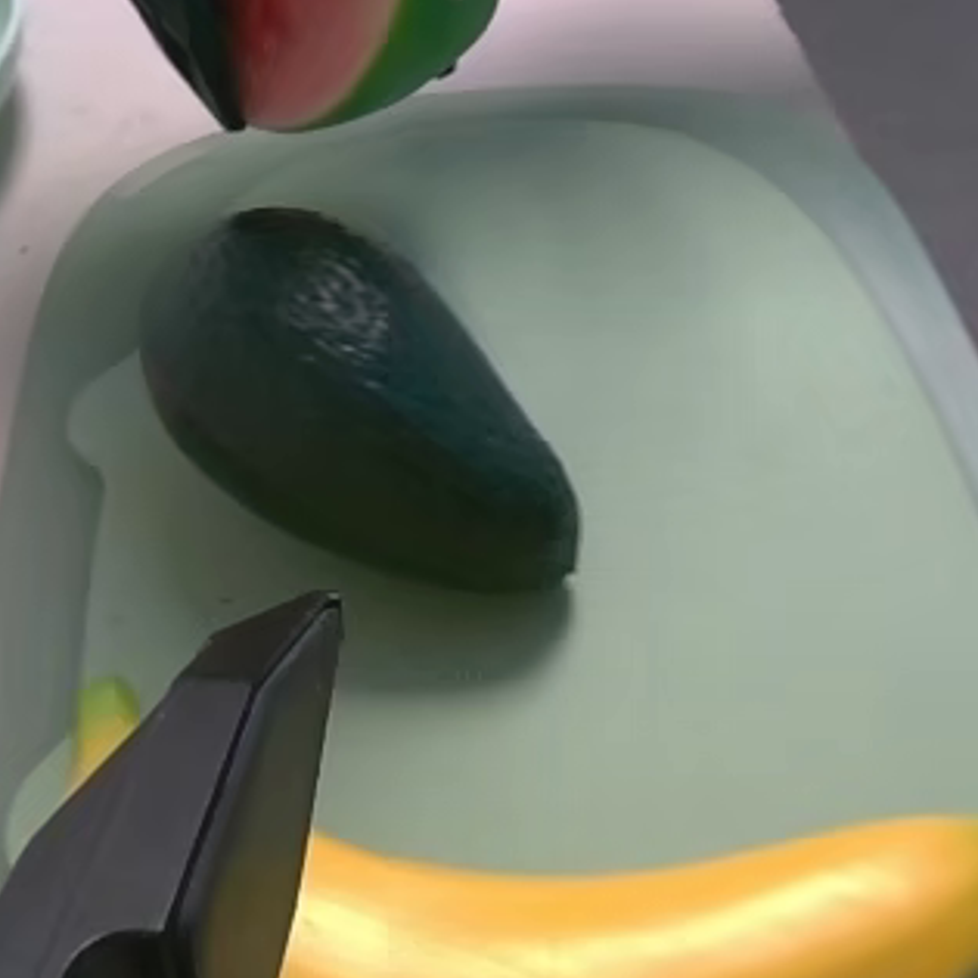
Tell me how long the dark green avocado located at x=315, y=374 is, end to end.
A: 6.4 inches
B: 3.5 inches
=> B
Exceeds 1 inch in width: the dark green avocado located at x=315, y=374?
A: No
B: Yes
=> B
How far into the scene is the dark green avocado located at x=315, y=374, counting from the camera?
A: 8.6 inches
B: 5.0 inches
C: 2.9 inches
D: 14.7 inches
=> A
